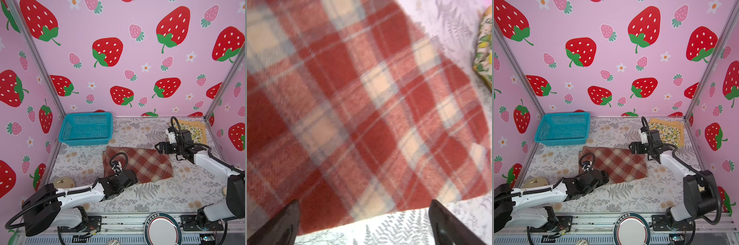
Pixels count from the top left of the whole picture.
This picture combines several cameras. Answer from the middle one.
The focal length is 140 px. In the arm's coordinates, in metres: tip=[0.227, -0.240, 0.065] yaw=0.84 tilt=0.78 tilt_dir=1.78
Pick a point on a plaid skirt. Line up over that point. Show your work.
Plaid skirt: pixel (323, 106)
Where the gripper would land: (340, 191)
Gap right in the picture ≈ -0.019 m
Gap up in the picture ≈ 0.076 m
Picture right, in the arm's axes = (cos(yaw), sin(yaw)) = (cos(0.84), sin(0.84)) = (0.667, 0.745)
Picture up, in the arm's axes = (-sin(yaw), cos(yaw)) = (-0.745, 0.667)
Move = gap right · picture right + gap up · picture up = -0.019 · (0.667, 0.745) + 0.076 · (-0.745, 0.667) = (-0.069, 0.037) m
New position = tip + move = (0.227, -0.240) + (-0.069, 0.037) = (0.158, -0.203) m
Length of the move = √((-0.069)² + 0.037²) = 0.078 m
Lined up before moving (within 0.02 m)? 0.078 ≥ 0.02, so no
